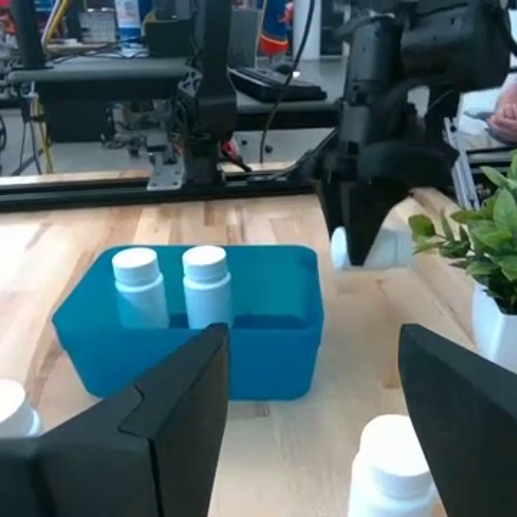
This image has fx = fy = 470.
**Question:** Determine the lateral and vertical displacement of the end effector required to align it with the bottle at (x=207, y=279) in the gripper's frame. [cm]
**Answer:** The alignment correction needed for the bottle at (x=207, y=279) in the tool frame is 6.4 cm to the left and 8.5 cm down.

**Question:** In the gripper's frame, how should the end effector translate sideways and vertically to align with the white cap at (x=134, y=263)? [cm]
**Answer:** The sideways and vertical offset from the gripper's axis to the white cap at (x=134, y=263) is 12.2 cm to the left and 7.1 cm down.

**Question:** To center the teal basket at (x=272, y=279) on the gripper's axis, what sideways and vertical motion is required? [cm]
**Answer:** Go 1.3 cm to the left and 10.0 cm down.

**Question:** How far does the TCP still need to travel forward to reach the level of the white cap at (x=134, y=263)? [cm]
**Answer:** 25.1 cm ahead.

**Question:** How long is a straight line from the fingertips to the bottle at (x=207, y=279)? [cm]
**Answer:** It's 27.3 cm.

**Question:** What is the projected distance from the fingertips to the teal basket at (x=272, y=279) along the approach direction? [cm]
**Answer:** 28.9 cm.

